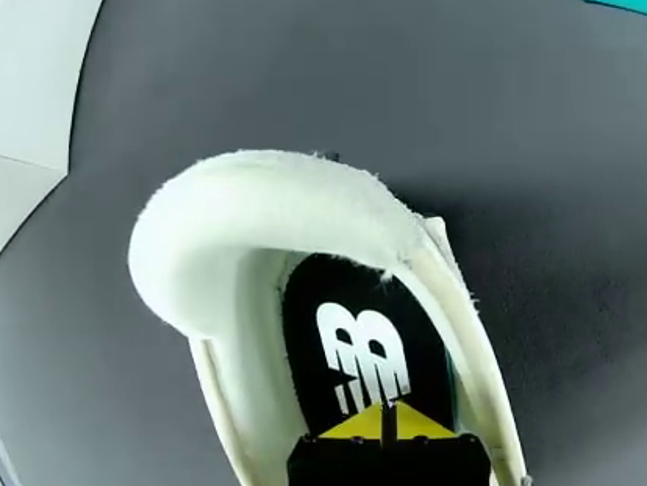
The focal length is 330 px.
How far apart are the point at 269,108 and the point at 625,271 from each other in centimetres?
21.5

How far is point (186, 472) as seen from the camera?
0.171 metres

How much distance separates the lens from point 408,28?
0.510 ft

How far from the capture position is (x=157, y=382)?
17.6cm

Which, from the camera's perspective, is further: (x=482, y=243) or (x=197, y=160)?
(x=197, y=160)

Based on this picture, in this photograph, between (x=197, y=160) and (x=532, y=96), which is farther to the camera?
(x=197, y=160)

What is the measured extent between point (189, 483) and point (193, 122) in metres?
0.233

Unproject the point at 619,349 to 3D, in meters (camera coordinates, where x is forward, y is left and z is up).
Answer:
(0.119, -0.161, -0.055)

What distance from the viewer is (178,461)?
0.172m

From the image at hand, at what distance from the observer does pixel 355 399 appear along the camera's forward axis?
0.368ft

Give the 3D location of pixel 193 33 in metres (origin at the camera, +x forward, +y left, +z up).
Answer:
(0.188, 0.101, 0.150)

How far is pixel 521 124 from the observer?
0.458 ft

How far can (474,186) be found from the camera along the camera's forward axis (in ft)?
0.470

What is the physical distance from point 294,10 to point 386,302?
0.187 metres

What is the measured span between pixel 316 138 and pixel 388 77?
0.164 ft

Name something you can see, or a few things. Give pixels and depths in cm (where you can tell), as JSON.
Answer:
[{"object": "padded collar", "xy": [275, 202]}, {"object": "black insole", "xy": [360, 344], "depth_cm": 11.1}]

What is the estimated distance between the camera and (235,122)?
17.2cm

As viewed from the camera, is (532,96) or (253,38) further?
(253,38)
